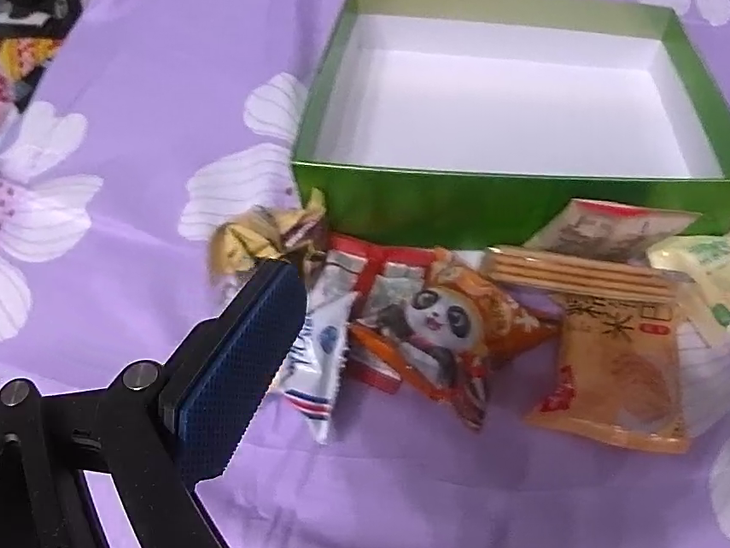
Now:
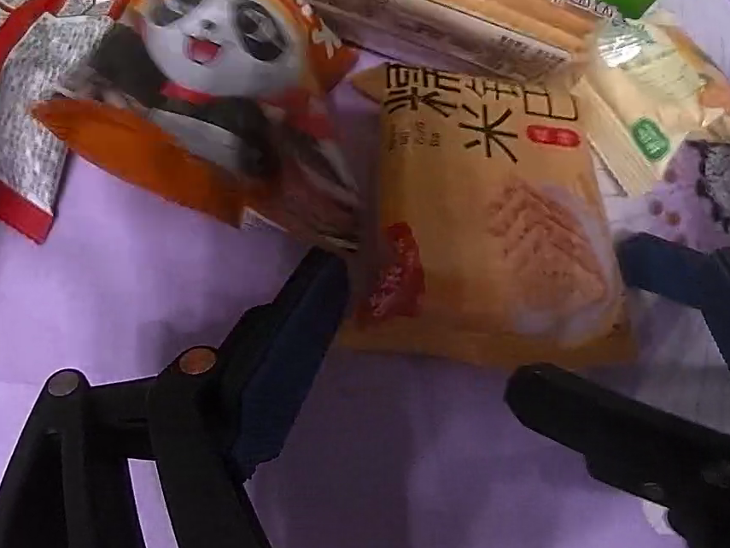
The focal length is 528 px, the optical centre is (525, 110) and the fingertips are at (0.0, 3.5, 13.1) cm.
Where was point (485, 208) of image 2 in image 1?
[611, 362]
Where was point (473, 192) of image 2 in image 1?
[605, 354]
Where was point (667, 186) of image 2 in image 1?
out of view
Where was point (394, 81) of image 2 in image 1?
[571, 300]
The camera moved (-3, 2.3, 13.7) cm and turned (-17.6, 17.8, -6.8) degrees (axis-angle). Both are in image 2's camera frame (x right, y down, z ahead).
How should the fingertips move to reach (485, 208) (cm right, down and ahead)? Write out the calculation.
Match in image 1: (611, 362)
Lens distortion: too large to triangulate
Estimated depth: about 12.4 cm
Right of the camera = (x - centre x) * depth / focal length = (485 - 525) * 12.4 / 528 = -0.9 cm
Down from the camera = (y - centre y) * depth / focal length = (208 - 110) * 12.4 / 528 = 2.3 cm
Offset = (right, down, depth) - fingertips = (-0.9, 2.3, 12.4) - (0.0, 3.5, 13.1) = (-0.9, -1.2, -0.7) cm
Between the fingers? maybe
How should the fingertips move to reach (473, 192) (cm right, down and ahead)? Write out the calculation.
Match in image 1: (605, 354)
Lens distortion: too large to triangulate
Estimated depth: about 12.4 cm
Right of the camera = (x - centre x) * depth / focal length = (473 - 525) * 12.4 / 528 = -1.2 cm
Down from the camera = (y - centre y) * depth / focal length = (192 - 110) * 12.4 / 528 = 1.9 cm
Offset = (right, down, depth) - fingertips = (-1.2, 1.9, 12.4) - (0.0, 3.5, 13.1) = (-1.2, -1.6, -0.7) cm
Between the fingers? maybe
